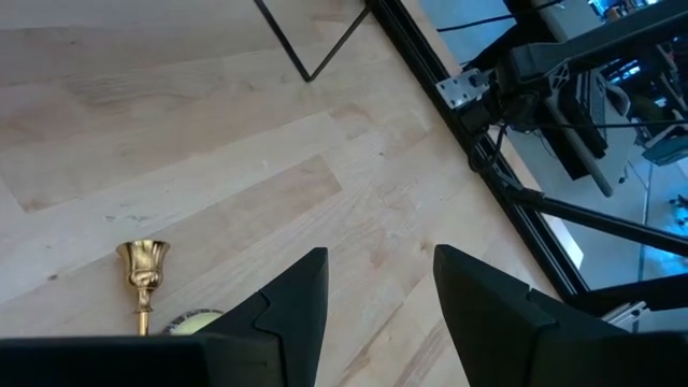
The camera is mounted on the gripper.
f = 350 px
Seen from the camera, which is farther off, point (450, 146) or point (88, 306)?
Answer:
point (450, 146)
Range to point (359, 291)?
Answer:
around 355 mm
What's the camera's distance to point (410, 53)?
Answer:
around 585 mm
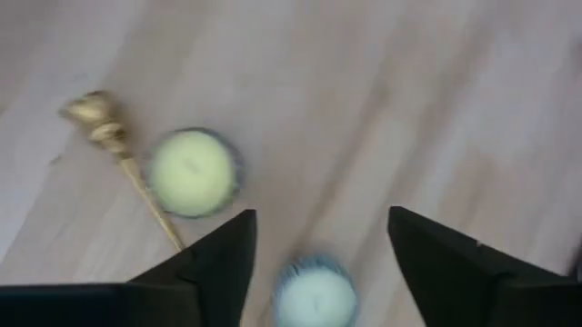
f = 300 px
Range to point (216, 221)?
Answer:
around 225 mm
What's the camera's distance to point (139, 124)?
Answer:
around 218 mm
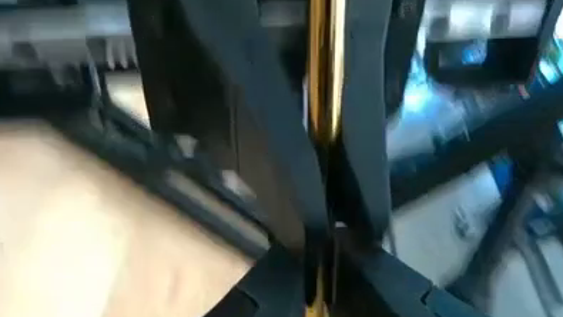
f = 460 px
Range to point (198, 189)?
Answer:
around 553 mm
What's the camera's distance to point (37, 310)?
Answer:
around 361 mm
